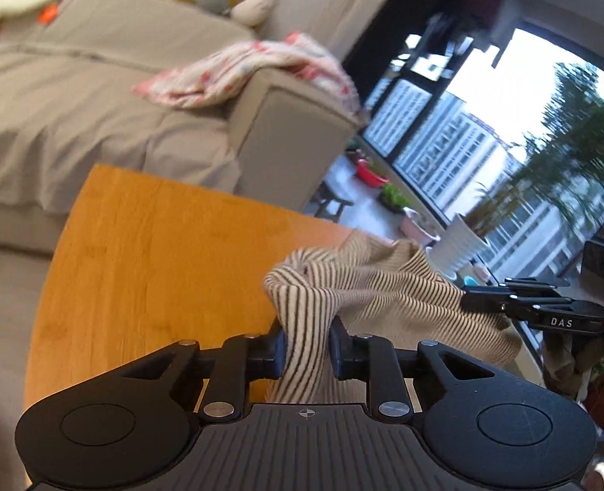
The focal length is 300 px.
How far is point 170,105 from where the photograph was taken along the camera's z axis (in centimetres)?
63.5

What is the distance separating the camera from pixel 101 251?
0.693ft

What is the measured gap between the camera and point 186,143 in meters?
0.58

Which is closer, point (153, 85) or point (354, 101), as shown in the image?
point (153, 85)

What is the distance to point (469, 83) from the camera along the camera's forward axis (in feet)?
6.83

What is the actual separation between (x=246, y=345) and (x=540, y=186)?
206.4 cm

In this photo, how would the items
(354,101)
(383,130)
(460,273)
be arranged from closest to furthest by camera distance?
(354,101)
(460,273)
(383,130)

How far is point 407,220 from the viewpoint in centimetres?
215.8

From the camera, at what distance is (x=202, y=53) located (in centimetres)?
88.3

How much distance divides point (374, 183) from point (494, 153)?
1122 millimetres

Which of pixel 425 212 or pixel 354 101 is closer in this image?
pixel 354 101

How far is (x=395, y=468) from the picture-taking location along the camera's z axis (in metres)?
0.04

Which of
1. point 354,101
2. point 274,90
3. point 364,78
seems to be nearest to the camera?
point 274,90

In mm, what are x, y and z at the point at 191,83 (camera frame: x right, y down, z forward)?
(-293, -431, 664)

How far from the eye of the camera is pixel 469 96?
6.887 feet

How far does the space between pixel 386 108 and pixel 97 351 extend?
11.363ft

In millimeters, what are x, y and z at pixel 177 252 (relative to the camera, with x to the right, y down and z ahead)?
(-115, 6, 258)

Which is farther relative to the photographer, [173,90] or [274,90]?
[173,90]

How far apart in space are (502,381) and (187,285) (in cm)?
23.5

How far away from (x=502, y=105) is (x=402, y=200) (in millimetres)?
1249

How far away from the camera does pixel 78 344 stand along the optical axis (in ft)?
0.49

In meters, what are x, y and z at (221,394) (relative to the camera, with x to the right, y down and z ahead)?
(-0.020, 0.037, 0.065)

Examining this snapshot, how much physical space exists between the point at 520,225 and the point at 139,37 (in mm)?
2478
